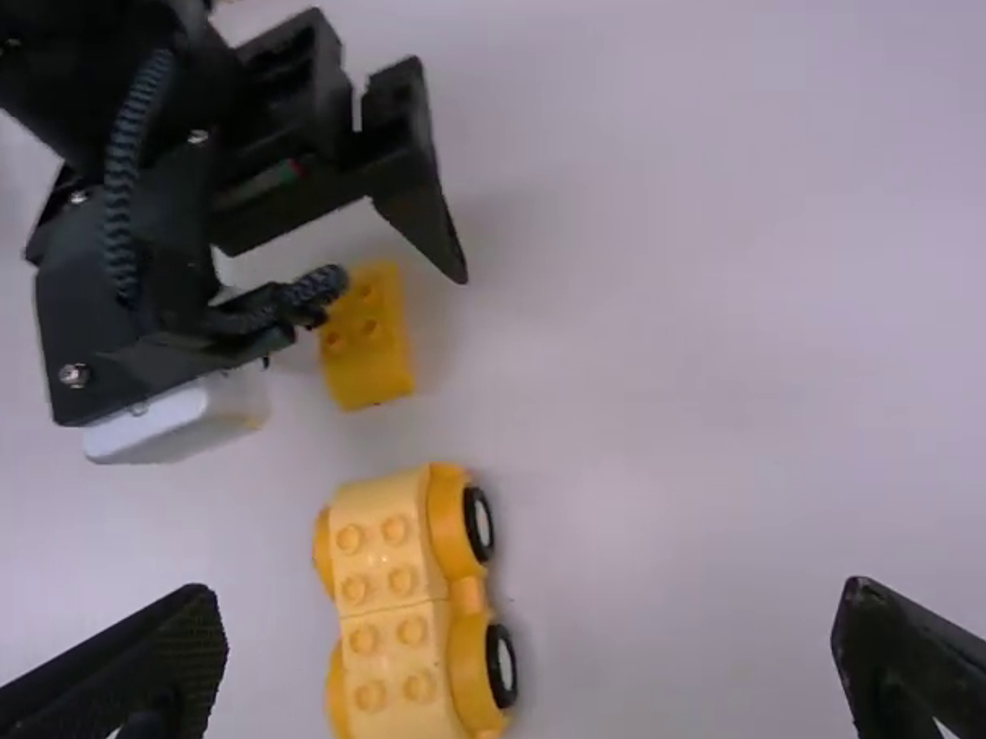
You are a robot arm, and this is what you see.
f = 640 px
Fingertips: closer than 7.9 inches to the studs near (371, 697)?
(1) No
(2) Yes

2

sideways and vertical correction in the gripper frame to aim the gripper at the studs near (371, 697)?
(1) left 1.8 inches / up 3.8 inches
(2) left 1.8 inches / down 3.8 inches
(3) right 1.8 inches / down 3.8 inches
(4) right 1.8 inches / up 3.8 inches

2

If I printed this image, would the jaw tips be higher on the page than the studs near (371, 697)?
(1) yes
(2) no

1

